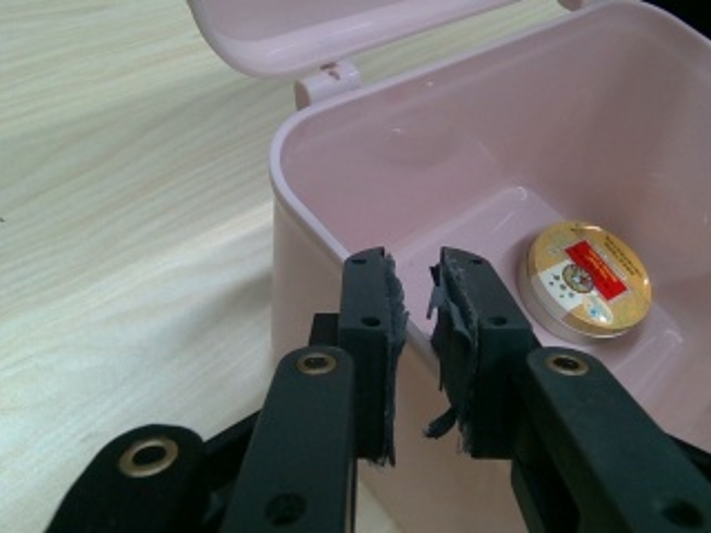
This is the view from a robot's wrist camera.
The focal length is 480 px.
depth of the surface at x=663, y=47
Answer in cm. Format: JSON
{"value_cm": 22.4}
Does the camera see the surface at x=109, y=192 from a shorter distance than the surface at x=18, y=447? Format: JSON
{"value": false}
Can you estimate how far the surface at x=18, y=447 is from the surface at x=109, y=192 (cm)? Format: JSON
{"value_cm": 13.3}
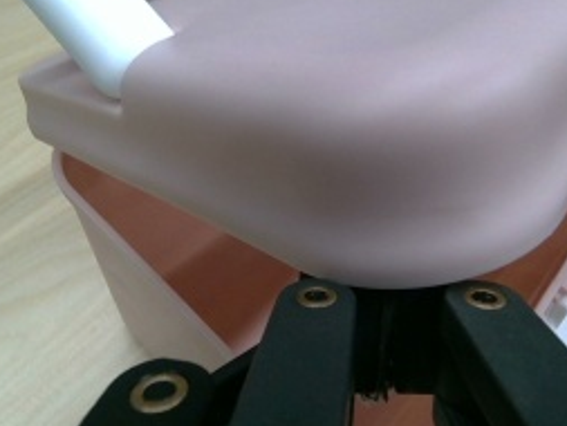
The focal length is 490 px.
depth of the surface at x=359, y=234
Answer in cm. Format: JSON
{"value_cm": 7.8}
Does the camera see the surface at x=447, y=413 from a shorter distance than the surface at x=173, y=155? Format: JSON
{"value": true}
Can you estimate how far the surface at x=153, y=39 is from the surface at x=456, y=283 (cm)? Format: JSON
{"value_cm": 8.1}
